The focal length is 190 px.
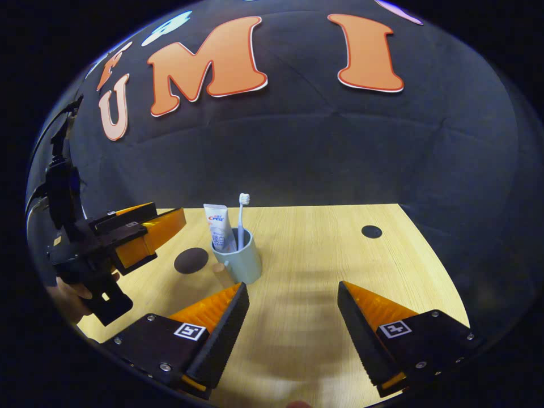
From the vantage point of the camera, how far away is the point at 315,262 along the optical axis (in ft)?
1.139

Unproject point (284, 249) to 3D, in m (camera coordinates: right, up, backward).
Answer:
(0.027, -0.117, -0.402)

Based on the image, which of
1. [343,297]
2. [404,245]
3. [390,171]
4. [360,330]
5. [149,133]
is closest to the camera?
[360,330]

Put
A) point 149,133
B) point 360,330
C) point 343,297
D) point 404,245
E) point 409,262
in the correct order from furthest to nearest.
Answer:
point 149,133, point 404,245, point 409,262, point 343,297, point 360,330

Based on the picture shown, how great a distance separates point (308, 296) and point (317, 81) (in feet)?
1.635

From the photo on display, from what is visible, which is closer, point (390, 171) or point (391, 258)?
point (391, 258)

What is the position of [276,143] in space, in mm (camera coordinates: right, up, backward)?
(10, 175, -441)

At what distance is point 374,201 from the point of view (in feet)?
1.632

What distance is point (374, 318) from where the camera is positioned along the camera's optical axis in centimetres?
7.4

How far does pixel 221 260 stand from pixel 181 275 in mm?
163

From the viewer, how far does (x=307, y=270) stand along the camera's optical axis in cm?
33.0

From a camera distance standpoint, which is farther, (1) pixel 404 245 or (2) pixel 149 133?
(2) pixel 149 133

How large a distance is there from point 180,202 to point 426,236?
92.1 centimetres

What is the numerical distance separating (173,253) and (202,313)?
1.334ft

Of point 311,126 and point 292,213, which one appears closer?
point 311,126

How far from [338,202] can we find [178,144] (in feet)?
1.776

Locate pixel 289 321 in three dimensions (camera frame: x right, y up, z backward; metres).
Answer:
(0.022, -0.208, -0.228)

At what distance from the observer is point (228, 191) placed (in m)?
0.580

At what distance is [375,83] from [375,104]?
6.5 cm

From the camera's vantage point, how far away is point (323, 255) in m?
0.360

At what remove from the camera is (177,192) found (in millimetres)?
628

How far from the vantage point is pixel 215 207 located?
28.1 cm

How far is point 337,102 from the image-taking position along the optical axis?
0.335m
